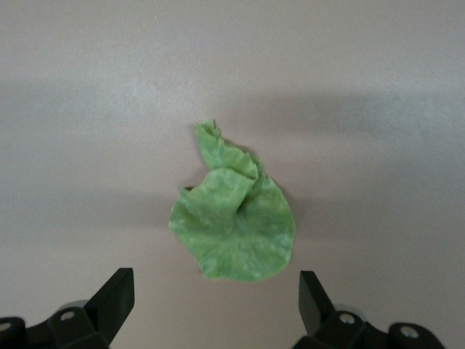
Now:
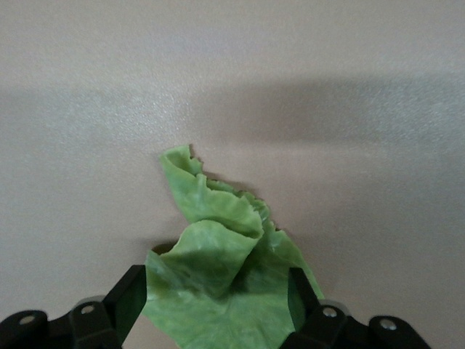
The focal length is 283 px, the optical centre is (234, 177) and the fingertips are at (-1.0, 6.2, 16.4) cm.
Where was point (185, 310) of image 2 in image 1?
[203, 230]
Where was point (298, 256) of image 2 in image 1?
[280, 195]
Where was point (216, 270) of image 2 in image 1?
[227, 201]
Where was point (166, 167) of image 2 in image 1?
[198, 133]
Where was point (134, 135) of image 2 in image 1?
[176, 112]
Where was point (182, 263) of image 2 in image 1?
[204, 197]
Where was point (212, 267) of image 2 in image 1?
[224, 199]
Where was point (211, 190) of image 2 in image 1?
[228, 148]
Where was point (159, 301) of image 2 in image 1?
[186, 224]
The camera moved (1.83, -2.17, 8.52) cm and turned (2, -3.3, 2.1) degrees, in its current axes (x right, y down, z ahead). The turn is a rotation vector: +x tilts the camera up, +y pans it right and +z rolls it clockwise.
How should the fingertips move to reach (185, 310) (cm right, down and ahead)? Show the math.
In image 1: (203, 230)
Lens distortion: small
Without the rotation = (203, 230) rotated by (-2, 3.3, -2.1) degrees = (221, 241)
Shift in y = 241 - 310 = -69 px
Pixels from centre = 241 - 177 = 64 px
Depth = (focal length * move down - pixels from centre * move ahead) / shift = (283 * (-2.17) - 64 * 8.52) / (-69) = (-614.11 - 545.28) / (-69) = -1159.39 / (-69) = 16.8 cm
Right of the camera = (x - centre x) * depth / focal length = (185 - 234) * 16.8 / 283 = -2.9 cm
Down from the camera = (y - centre y) * depth / focal length = (310 - 177) * 16.8 / 283 = 7.9 cm
Offset = (right, down, depth) - fingertips = (-2.9, 7.9, 16.8) - (-1.0, 6.2, 16.4) = (-1.9, 1.7, 0.4) cm
Between the fingers? maybe
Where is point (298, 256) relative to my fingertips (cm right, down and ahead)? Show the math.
In image 1: (280, 195)
Lens distortion: small
Without the rotation = (280, 195) rotated by (-2, 3.3, -2.1) degrees = (298, 203)
Shift in y = 203 - 256 = -53 px
Pixels from centre = 203 - 177 = 26 px
Depth = (focal length * move down - pixels from centre * move ahead) / shift = (283 * (-2.17) - 26 * 8.52) / (-53) = (-614.11 - 221.52) / (-53) = -835.63 / (-53) = 15.8 cm
Right of the camera = (x - centre x) * depth / focal length = (298 - 234) * 15.8 / 283 = 3.6 cm
Down from the camera = (y - centre y) * depth / focal length = (256 - 177) * 15.8 / 283 = 4.4 cm
Offset = (right, down, depth) - fingertips = (3.6, 4.4, 15.8) - (-1.0, 6.2, 16.4) = (4.6, -1.8, -0.6) cm
Between the fingers? maybe
